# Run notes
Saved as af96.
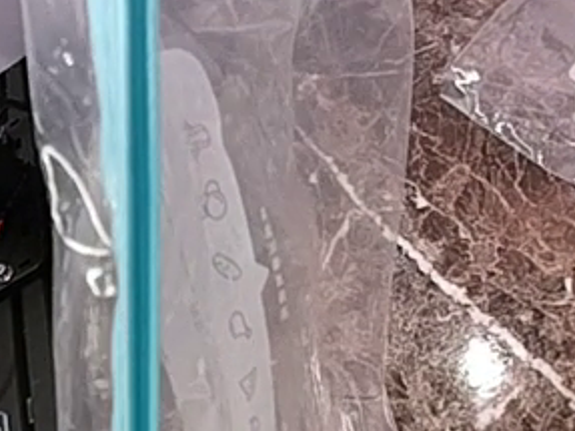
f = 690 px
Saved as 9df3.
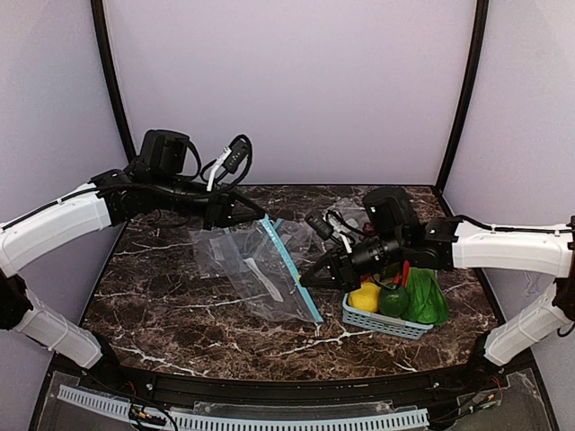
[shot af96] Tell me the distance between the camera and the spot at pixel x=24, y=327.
16.7 in
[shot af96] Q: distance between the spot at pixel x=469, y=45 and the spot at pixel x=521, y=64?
1.7 in
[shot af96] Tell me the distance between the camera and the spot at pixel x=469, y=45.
16.6 in
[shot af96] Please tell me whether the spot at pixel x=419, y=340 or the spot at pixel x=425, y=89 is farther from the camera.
the spot at pixel x=425, y=89
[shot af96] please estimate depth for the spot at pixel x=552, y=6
15.6 in
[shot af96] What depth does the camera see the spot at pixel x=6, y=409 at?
15.2 in
